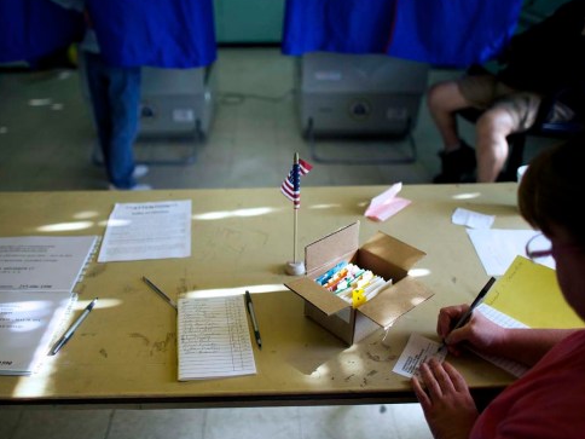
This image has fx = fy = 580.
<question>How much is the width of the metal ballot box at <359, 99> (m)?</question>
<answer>0.644 meters</answer>
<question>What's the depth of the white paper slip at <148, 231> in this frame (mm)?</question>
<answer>1383 millimeters</answer>
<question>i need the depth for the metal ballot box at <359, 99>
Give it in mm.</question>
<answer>3097 millimeters</answer>
